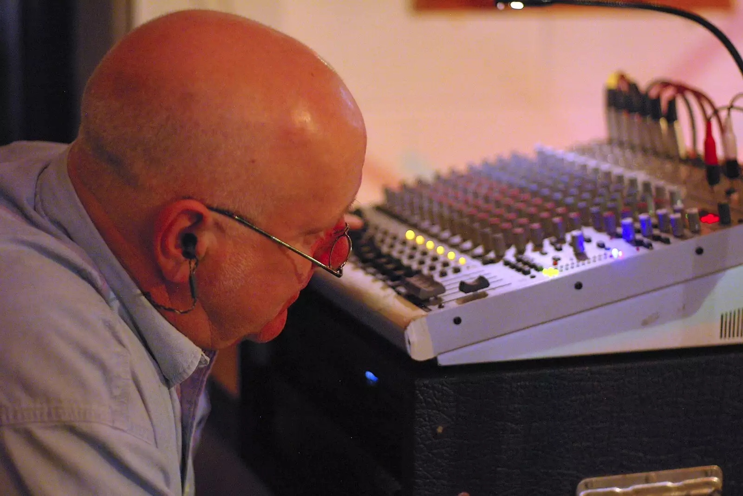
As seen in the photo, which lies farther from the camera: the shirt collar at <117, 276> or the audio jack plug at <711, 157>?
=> The audio jack plug is farther.
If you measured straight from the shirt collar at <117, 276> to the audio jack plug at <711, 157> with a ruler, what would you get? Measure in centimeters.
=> Roughly 48.0 centimeters.
